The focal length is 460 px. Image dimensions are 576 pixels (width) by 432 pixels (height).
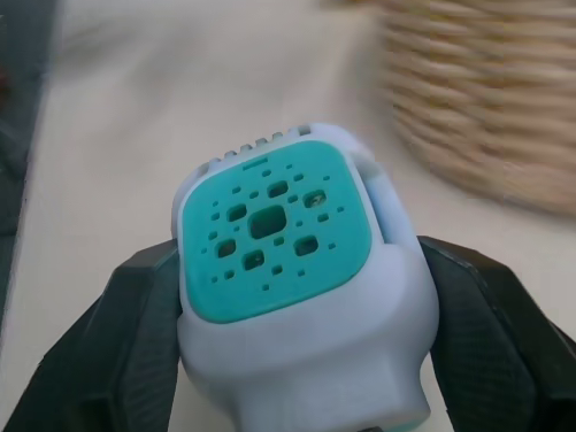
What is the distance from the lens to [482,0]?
13.9cm

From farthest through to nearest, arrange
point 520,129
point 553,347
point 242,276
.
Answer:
point 520,129 → point 242,276 → point 553,347

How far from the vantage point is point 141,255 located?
88 mm

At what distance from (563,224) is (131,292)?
16.9 centimetres

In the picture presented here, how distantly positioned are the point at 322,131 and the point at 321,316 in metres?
0.051

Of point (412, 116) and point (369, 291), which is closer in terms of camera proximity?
point (369, 291)

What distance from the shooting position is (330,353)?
0.074 metres

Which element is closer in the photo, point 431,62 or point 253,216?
point 253,216

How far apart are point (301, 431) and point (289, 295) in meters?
0.022

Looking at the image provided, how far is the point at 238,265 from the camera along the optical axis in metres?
0.087

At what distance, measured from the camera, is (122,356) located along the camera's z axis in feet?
0.200

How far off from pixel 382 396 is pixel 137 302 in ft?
0.135

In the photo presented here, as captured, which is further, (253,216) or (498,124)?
(498,124)

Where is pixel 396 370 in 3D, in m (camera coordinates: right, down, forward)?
(0.018, 0.025, 0.074)

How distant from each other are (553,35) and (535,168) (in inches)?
1.97

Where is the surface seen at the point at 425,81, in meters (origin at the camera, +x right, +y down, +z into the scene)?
(0.055, -0.054, 0.181)

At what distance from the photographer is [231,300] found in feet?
0.269

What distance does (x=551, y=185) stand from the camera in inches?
6.59

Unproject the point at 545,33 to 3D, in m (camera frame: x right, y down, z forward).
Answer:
(0.076, -0.054, 0.134)

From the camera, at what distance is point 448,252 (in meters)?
0.085

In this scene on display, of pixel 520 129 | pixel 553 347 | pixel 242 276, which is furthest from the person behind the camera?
pixel 520 129

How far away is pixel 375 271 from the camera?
79 millimetres

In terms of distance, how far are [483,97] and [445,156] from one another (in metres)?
0.033
